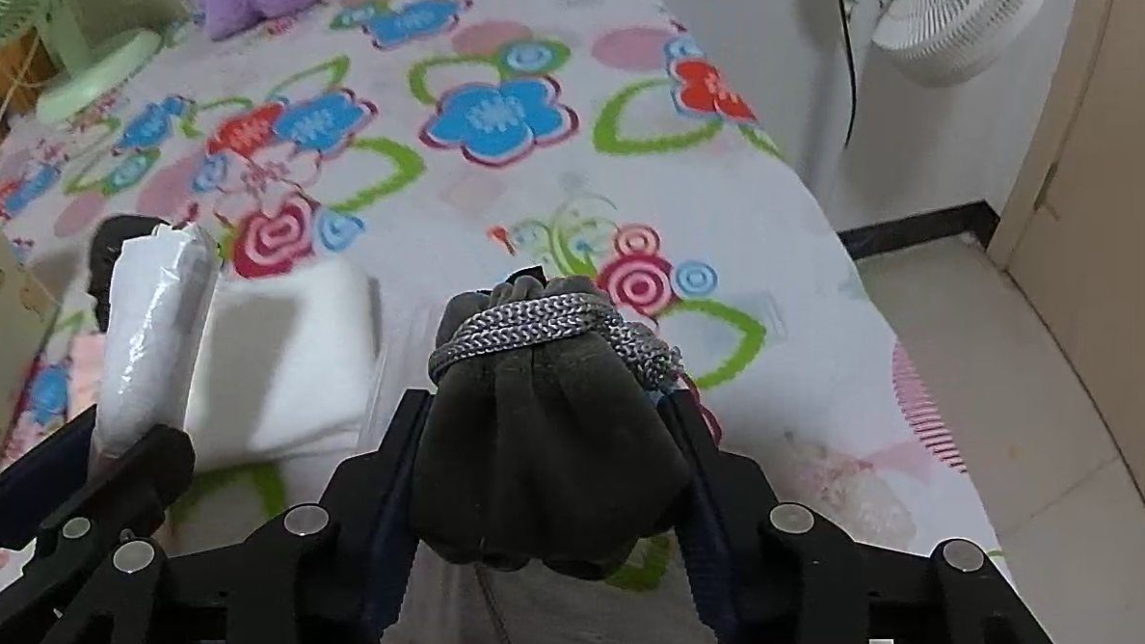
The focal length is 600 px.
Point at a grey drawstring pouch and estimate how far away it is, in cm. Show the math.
Position in the image: (548, 459)
Edges: (422, 436), (687, 465)
Size in pixels = √((687 − 422)² + (465 − 436)²) = 267 px
Real size ≈ 4.4 cm
Depth = focal length × real size ÷ size in pixels = 600 × 4.4 ÷ 267 = 9.9 cm
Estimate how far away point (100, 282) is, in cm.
19.9
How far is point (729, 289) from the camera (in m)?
0.204
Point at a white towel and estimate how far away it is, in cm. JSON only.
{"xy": [286, 359], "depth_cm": 18.0}
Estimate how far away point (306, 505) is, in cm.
7.9
